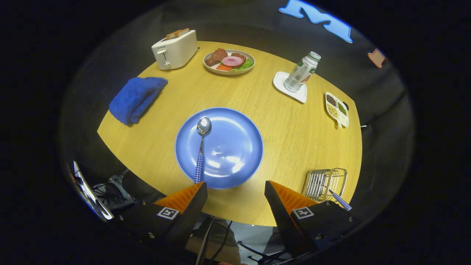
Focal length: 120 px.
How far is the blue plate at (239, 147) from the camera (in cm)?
28.2
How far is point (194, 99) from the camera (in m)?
0.34
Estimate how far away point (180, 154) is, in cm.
25.8
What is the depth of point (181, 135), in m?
0.27
